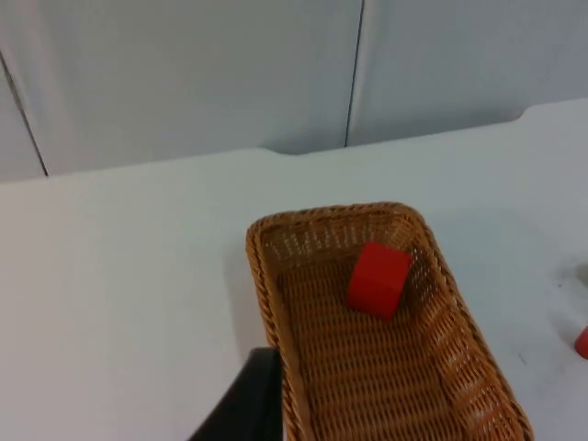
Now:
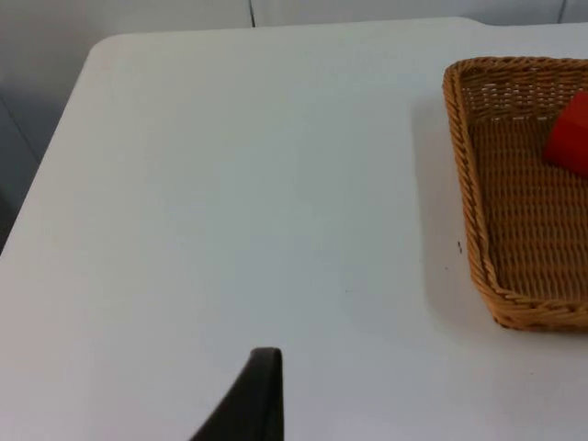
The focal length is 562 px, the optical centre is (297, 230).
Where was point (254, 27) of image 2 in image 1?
[46, 175]
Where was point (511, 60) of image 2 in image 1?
[306, 212]
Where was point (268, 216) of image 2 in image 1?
[80, 417]
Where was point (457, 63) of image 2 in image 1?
[257, 223]
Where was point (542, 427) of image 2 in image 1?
out of view
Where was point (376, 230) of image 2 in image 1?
[199, 412]
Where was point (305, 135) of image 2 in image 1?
[114, 305]
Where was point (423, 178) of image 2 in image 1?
[241, 339]
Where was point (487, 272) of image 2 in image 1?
out of view
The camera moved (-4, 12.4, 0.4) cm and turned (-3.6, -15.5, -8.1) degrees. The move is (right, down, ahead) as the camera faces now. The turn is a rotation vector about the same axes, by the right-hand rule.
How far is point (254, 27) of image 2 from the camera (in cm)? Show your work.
Match in image 1: (46, 175)
Lens distortion: small
With the camera's turn undone = (46, 175) rotated by (3.6, 15.5, 8.1) degrees = (222, 122)
Disparity in y = 122 - 27 = 95 px
Pixels from centre = 122 - 230 = -108 px
Depth = (focal length * move down - pixels from centre * move ahead) / disparity = (562 * 12.4 - (-108) * 0.4) / 95 = (6968.8 - (-43.2)) / 95 = 7012 / 95 = 73.8 cm
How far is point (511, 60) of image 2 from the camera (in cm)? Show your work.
Match in image 1: (306, 212)
Lens distortion: small
With the camera's turn undone = (306, 212) rotated by (3.6, 15.5, 8.1) degrees = (468, 188)
Disparity in y = 188 - 60 = 128 px
Pixels from centre = 188 - 230 = -42 px
Depth = (focal length * move down - pixels from centre * move ahead) / disparity = (562 * 12.4 - (-42) * 0.4) / 128 = (6968.8 - (-16.8)) / 128 = 6985.6 / 128 = 54.6 cm
